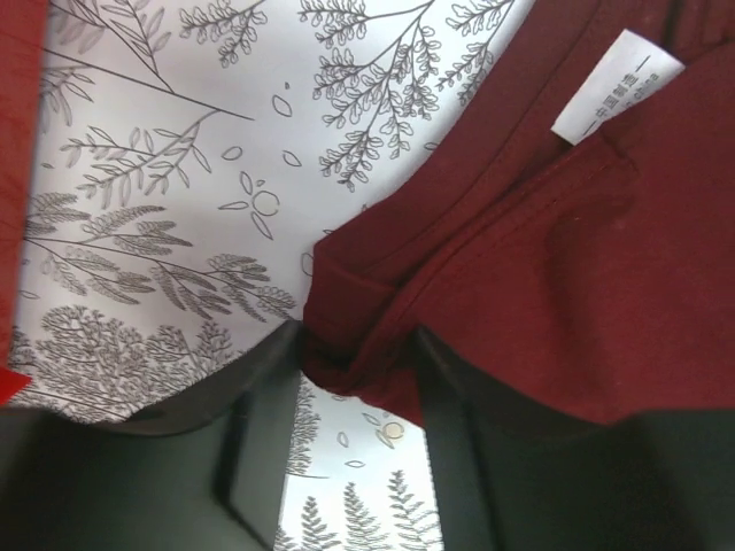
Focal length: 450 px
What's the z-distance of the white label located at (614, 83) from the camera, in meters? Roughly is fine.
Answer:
0.12 meters
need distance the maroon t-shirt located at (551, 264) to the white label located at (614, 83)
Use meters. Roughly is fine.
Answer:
0.05 meters
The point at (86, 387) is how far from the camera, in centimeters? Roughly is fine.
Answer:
16 centimeters
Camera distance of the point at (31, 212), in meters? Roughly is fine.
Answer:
0.14 meters
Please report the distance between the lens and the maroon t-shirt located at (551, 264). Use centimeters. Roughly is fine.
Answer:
14 centimeters
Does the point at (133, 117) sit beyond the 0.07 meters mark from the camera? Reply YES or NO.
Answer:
YES
